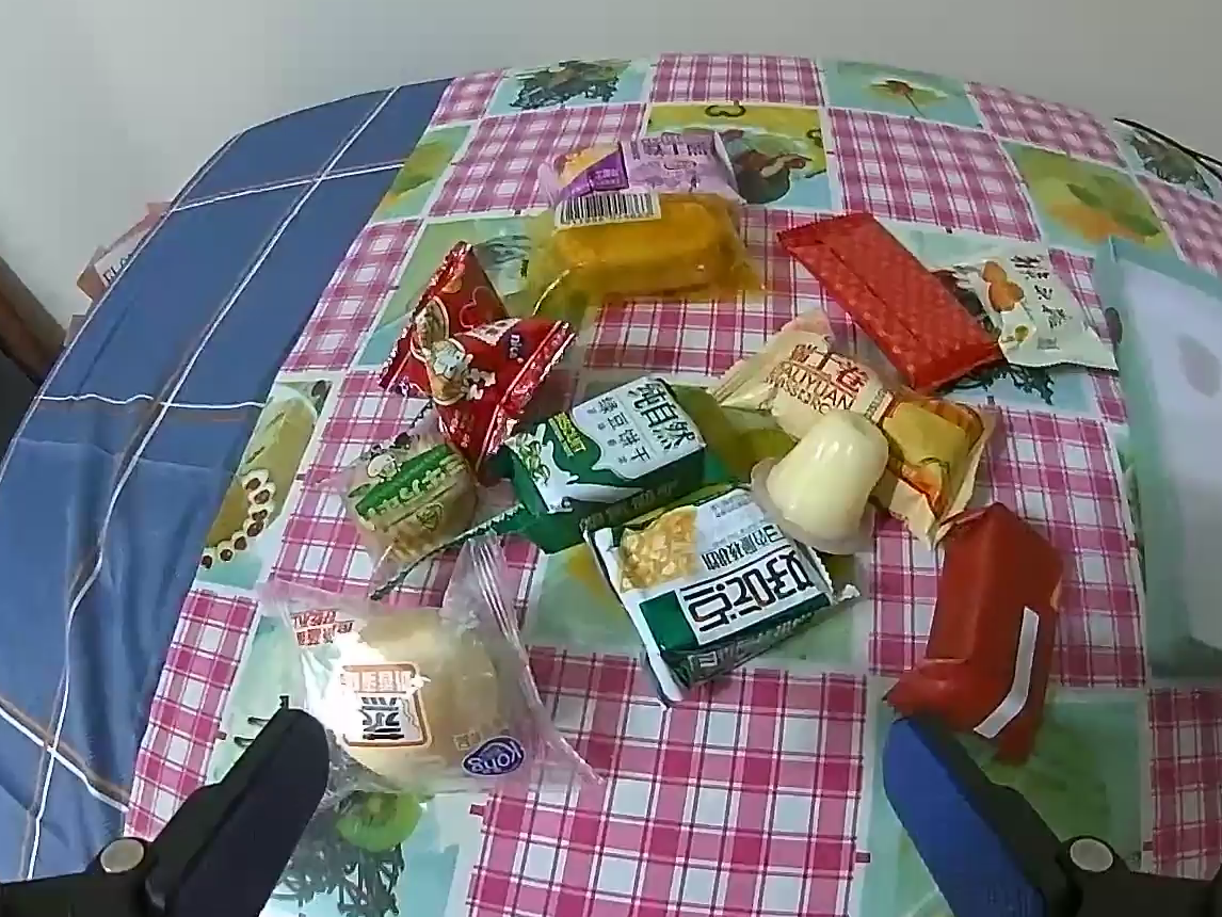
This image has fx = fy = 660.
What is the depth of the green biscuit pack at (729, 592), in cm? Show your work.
Real size ≈ 5.5 cm
Edge pixels: (678, 505), (763, 650)
Size in pixels = √((763 - 678)² + (650 - 505)²) = 168 px
Depth = focal length · real size / size in pixels = 660 · 5.5 / 168 = 21.6 cm
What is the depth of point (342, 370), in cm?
30.8
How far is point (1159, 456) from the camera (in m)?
0.193
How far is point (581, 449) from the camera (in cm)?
23.3
